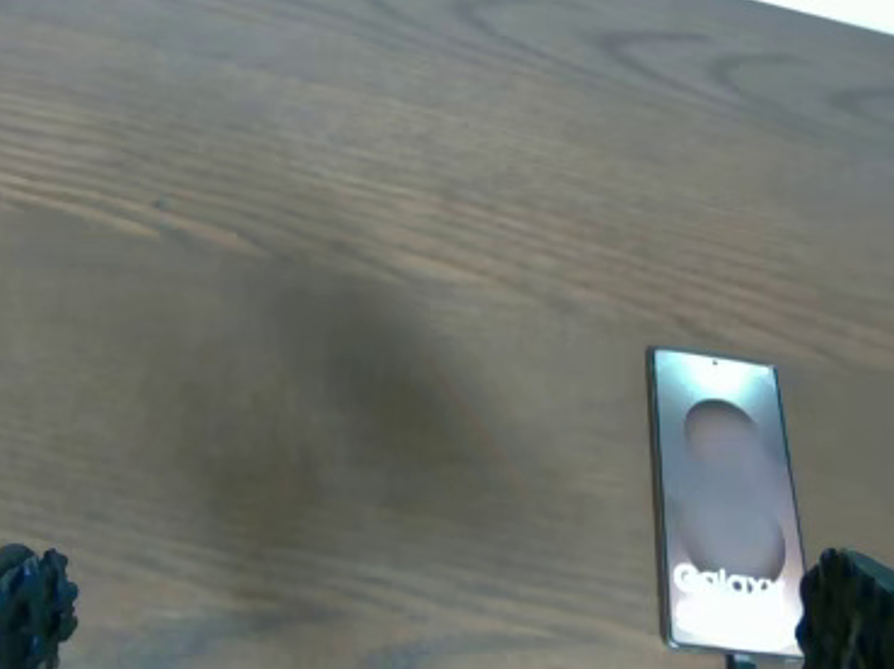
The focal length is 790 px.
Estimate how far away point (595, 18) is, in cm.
59.7
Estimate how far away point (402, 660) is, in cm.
34.4
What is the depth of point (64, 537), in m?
0.341
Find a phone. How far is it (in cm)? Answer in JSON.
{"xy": [728, 522], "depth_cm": 40.3}
